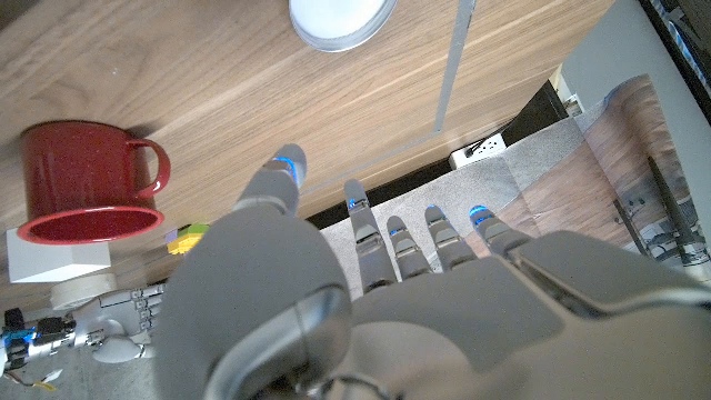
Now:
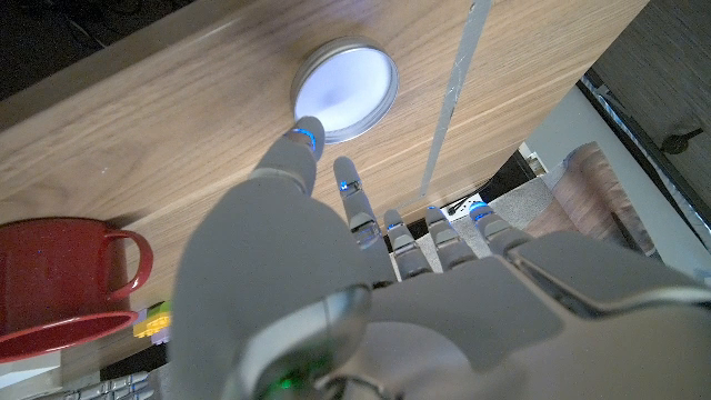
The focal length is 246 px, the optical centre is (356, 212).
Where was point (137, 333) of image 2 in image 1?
[171, 250]
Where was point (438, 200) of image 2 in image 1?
[455, 139]
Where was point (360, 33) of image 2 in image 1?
out of view
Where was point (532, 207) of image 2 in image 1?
[558, 150]
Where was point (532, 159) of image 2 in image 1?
[571, 102]
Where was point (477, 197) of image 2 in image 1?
[498, 138]
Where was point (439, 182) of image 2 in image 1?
[456, 116]
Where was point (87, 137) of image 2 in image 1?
[92, 29]
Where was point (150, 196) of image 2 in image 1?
[161, 105]
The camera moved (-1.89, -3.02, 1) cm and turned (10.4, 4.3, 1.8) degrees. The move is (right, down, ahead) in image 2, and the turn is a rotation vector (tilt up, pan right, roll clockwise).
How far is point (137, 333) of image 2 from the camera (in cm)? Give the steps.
Match in image 1: (171, 250)
Lens distortion: small, but non-square pixels can throw off triangulation
Depth: about 46.7 cm
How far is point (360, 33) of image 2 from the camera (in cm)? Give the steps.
Match in image 1: out of view, so can't triangulate
Depth: about 16.0 cm
